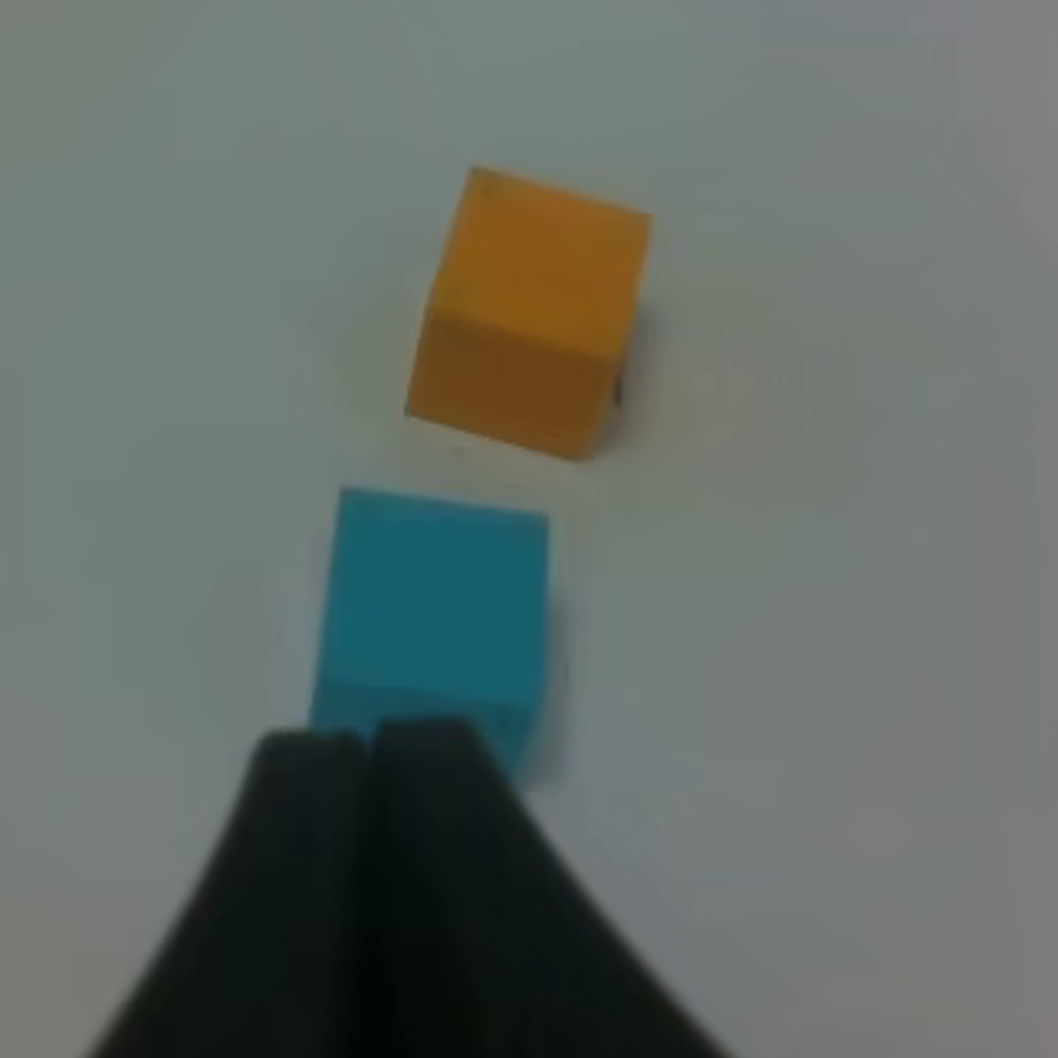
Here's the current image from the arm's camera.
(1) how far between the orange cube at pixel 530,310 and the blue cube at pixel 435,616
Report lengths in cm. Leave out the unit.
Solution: 7.3
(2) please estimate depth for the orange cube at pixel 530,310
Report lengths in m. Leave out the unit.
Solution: 0.400
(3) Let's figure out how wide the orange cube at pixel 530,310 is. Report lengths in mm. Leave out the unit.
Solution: 39
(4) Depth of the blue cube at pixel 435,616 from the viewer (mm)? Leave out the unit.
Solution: 357
